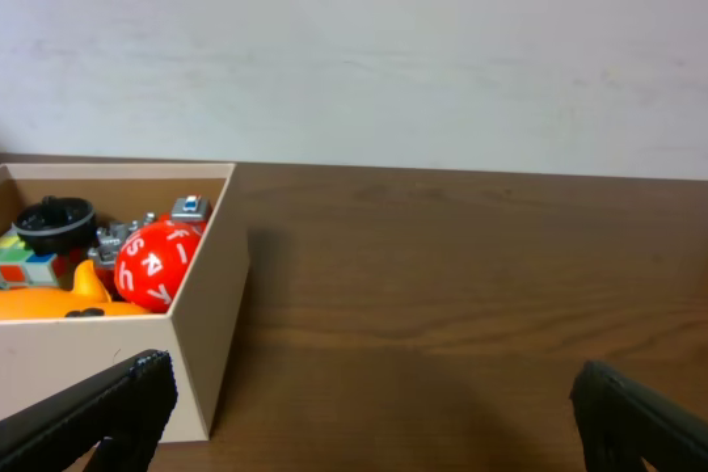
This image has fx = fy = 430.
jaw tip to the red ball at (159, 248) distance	0.23 m
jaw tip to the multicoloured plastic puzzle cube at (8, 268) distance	0.33 m
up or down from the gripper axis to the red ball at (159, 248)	down
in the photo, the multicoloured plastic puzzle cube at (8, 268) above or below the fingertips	above
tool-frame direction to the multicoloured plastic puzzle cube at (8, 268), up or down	down
